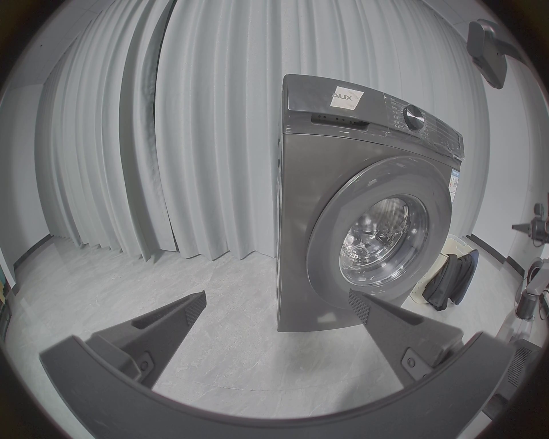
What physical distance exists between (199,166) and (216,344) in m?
0.881

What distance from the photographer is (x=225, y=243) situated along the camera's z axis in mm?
1032

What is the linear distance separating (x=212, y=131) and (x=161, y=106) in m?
0.351

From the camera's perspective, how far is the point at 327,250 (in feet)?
1.098

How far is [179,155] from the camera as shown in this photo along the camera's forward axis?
747mm

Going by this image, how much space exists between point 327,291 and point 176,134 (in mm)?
1047

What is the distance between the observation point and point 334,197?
0.281 meters

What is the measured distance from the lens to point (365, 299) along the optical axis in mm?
77

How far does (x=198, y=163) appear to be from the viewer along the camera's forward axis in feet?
2.437

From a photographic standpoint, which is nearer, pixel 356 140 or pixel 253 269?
pixel 356 140

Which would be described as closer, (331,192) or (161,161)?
(331,192)

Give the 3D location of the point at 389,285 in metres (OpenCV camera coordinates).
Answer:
(0.393, 0.227, 0.398)

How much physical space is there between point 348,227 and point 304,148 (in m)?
0.196

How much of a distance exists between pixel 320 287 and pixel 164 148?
1.002m

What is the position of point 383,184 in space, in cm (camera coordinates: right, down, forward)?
(23.8, -7.5, 27.5)

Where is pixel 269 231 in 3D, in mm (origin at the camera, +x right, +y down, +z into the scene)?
(-26, 78, 923)

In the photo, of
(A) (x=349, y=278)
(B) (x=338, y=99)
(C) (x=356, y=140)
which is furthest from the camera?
(A) (x=349, y=278)

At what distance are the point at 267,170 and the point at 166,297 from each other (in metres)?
0.914

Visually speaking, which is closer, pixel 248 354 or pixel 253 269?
pixel 248 354

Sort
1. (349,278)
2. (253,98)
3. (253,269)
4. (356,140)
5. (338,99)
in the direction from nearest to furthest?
(338,99), (356,140), (349,278), (253,98), (253,269)

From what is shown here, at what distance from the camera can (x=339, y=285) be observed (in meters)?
0.389

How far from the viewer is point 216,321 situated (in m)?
0.582

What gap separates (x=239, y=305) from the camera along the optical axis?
682mm
